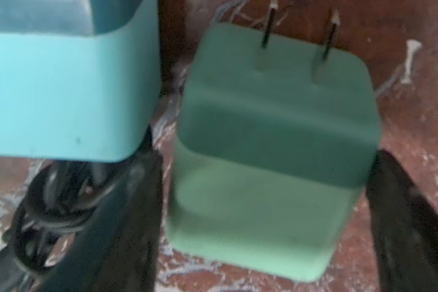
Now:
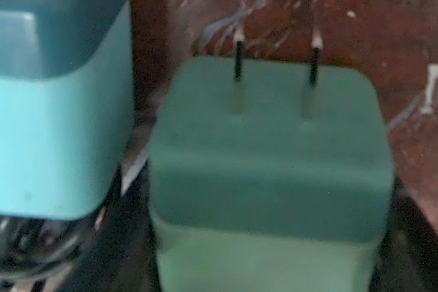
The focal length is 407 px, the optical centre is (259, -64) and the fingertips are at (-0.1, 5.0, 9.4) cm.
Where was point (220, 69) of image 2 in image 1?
[242, 33]
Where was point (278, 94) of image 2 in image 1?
[292, 59]
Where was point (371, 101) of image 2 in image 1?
[364, 72]
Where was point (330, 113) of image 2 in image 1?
[333, 79]
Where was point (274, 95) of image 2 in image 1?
[288, 59]
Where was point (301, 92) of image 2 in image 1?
[311, 60]
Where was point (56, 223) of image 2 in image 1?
[99, 168]
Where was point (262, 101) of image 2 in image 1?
[279, 63]
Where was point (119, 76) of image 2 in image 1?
[150, 44]
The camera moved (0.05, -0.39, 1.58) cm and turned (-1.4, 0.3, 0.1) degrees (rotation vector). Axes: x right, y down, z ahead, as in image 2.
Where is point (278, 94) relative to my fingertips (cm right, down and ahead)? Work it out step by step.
Same point in image 1: (292, 59)
Lens distortion: small
With the camera's turn undone = (292, 59) rotated by (1.4, -0.3, -0.1) degrees = (290, 48)
Parallax in y = 48 − 94 = -46 px
Pixels from centre = 48 − (-64) = 112 px
Depth = (focal length × move down − pixels from centre × move ahead) / parallax = (407 × (-0.39) − 112 × 1.58) / (-46) = (-158.73 − 176.96) / (-46) = -335.69 / (-46) = 7.3 cm
Right of the camera ≈ 0.3 cm
Down from the camera ≈ 2.6 cm
From the fingertips = (right, down, depth) − fingertips = (0.3, 2.6, 7.3) − (-0.1, 5.0, 9.4) = (0.4, -2.4, -2.1) cm
Between the fingers? no
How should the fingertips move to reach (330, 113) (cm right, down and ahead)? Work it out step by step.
Same point in image 1: (333, 79)
Lens distortion: small
With the camera's turn undone = (333, 79) rotated by (1.4, -0.3, -0.1) degrees = (330, 68)
Parallax in y = 68 − 113 = -45 px
Pixels from centre = 68 − (-64) = 132 px
Depth = (focal length × move down − pixels from centre × move ahead) / parallax = (407 × (-0.39) − 132 × 1.58) / (-45) = (-158.73 − 208.56) / (-45) = -367.29 / (-45) = 8.2 cm
Right of the camera ≈ 1.4 cm
Down from the camera ≈ 3.3 cm
From the fingertips = (right, down, depth) − fingertips = (1.4, 3.3, 8.2) − (-0.1, 5.0, 9.4) = (1.5, -1.7, -1.2) cm
Between the fingers? no
